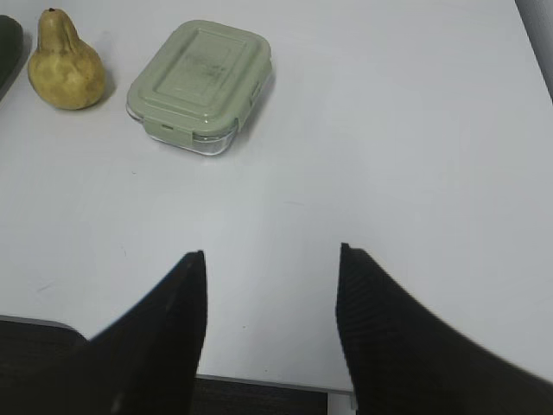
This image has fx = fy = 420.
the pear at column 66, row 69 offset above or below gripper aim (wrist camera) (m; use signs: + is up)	0.013
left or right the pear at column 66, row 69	left
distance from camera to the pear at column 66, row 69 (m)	0.393
